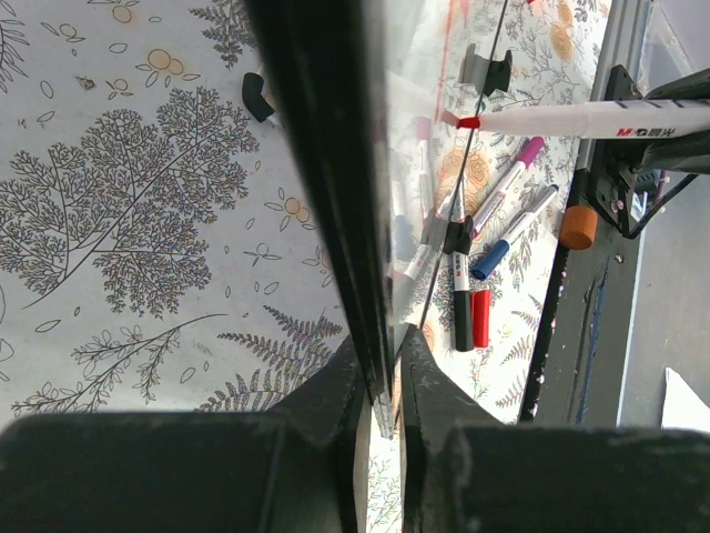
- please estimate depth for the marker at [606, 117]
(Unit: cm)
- 13 cm.
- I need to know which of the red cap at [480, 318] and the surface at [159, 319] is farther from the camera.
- The red cap at [480, 318].
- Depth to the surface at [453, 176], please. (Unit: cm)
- 35 cm.
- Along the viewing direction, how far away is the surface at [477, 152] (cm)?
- 37 cm.
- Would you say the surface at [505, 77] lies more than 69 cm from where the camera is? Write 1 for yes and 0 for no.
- 0
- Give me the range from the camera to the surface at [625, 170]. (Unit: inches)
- 19 in.
